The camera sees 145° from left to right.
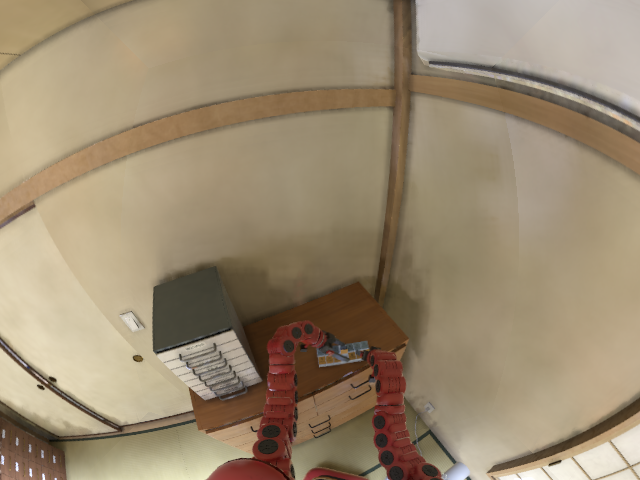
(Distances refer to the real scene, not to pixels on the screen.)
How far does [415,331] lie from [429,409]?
646 mm

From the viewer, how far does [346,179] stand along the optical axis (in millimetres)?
1008

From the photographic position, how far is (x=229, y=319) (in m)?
0.700

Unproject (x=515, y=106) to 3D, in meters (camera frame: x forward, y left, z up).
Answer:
(0.498, -0.556, 0.380)

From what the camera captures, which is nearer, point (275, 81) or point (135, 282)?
point (275, 81)

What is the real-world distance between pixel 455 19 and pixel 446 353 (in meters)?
1.385

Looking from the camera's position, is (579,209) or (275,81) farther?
(275,81)

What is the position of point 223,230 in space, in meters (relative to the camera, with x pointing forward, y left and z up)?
(0.875, 0.350, 0.034)

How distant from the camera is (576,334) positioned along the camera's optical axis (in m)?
0.465

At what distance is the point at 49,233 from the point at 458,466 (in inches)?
74.29

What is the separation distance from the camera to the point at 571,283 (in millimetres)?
481

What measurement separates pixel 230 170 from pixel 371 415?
1.871m

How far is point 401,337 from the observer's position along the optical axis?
1069 millimetres

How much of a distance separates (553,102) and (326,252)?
1065 millimetres

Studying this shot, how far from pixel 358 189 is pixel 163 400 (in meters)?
1.916

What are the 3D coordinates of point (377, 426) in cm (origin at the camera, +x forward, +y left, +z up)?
(57.8, -16.5, -53.5)

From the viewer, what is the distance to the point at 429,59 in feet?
1.748

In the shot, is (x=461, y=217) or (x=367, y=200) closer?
(x=461, y=217)

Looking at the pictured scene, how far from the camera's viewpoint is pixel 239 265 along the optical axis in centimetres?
98.7

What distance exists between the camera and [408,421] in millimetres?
1489

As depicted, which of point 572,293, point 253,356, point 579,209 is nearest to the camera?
point 579,209

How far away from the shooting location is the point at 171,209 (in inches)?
29.12

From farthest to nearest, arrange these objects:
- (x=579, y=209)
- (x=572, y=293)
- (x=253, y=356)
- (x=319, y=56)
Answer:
1. (x=253, y=356)
2. (x=319, y=56)
3. (x=572, y=293)
4. (x=579, y=209)
